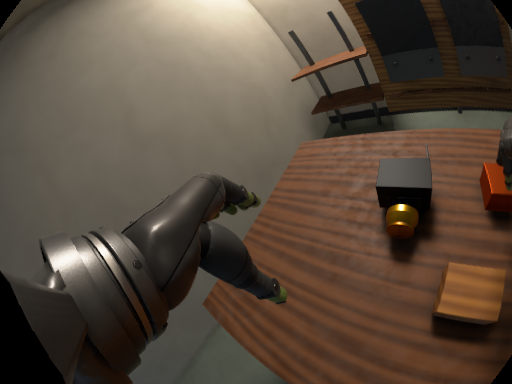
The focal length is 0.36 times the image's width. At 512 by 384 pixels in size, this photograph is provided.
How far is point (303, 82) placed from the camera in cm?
201.7

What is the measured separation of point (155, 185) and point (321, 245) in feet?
3.36

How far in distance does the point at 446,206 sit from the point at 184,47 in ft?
5.68

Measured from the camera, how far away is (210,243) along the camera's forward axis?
3.67 inches

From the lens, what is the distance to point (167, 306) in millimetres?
61

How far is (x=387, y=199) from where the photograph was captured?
1.106 feet

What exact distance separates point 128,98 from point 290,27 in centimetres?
194.9

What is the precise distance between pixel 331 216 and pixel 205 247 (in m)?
0.45

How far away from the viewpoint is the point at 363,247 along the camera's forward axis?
356 mm

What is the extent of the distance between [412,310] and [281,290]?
30.3 cm

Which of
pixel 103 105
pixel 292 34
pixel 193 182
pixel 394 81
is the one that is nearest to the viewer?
pixel 193 182

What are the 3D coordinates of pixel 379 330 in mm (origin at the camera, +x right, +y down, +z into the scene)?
(231, 259, 215)

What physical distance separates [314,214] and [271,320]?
0.32 meters

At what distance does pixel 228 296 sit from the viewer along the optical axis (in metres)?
0.49

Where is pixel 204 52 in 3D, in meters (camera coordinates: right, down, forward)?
(-0.425, -1.151, 1.160)

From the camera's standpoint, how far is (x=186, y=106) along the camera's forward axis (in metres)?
1.13

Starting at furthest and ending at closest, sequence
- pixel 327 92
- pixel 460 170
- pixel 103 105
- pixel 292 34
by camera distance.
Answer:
pixel 327 92, pixel 292 34, pixel 103 105, pixel 460 170

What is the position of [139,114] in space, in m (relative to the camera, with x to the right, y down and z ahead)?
(-0.742, -0.494, 0.928)

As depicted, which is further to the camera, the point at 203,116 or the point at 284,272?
the point at 203,116

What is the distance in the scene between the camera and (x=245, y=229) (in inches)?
59.81

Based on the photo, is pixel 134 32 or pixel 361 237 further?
pixel 134 32

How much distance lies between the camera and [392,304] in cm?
23.3

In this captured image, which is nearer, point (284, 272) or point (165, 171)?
point (284, 272)
